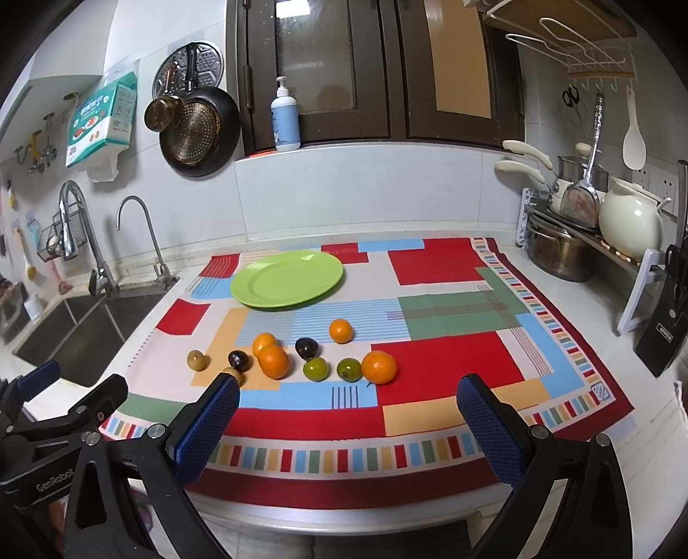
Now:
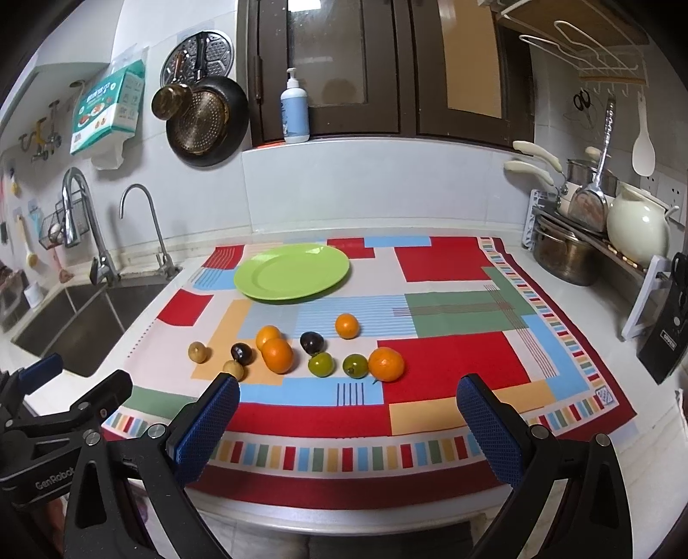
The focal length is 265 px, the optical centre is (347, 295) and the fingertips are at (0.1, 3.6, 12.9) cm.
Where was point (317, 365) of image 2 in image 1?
[311, 370]
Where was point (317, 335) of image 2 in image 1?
[312, 341]
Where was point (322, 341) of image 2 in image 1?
[317, 346]
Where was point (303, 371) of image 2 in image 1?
[299, 376]
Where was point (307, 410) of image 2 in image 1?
[303, 413]
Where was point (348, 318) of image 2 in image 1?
[342, 323]
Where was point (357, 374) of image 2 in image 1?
[351, 377]
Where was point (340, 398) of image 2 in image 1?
[335, 401]
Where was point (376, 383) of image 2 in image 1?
[370, 386]
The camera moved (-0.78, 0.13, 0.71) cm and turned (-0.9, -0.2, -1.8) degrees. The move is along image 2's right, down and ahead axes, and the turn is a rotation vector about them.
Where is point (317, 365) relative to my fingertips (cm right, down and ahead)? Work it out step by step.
Same point in image 1: (311, 370)
Lens distortion: small
Corrected for the turn = (311, 370) rotated by (0.9, 0.2, 1.8) degrees = (310, 364)
Parallax in x = 310 - 317 = -7 px, too small to triangulate
Depth ≈ 28.2 cm
Right of the camera ≈ -3.4 cm
Down from the camera ≈ 7.7 cm
From the fingertips = (right, down, depth) - fingertips = (-3.4, 7.7, 28.2) - (0.1, 3.6, 12.9) = (-3.5, 4.1, 15.3) cm
Between the fingers? no
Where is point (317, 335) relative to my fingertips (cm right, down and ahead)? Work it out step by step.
Same point in image 1: (312, 341)
Lens distortion: small
Corrected for the turn = (312, 341) rotated by (0.9, 0.2, 1.8) degrees = (312, 336)
Parallax in x = 312 - 317 = -5 px, too small to triangulate
Depth ≈ 31.8 cm
Right of the camera = (x - centre x) * depth / focal length = (317 - 347) * 31.8 / 265 = -3.6 cm
Down from the camera = (y - centre y) * depth / focal length = (335 - 295) * 31.8 / 265 = 4.8 cm
From the fingertips = (right, down, depth) - fingertips = (-3.6, 4.8, 31.8) - (0.1, 3.6, 12.9) = (-3.7, 1.2, 18.9) cm
Between the fingers? no
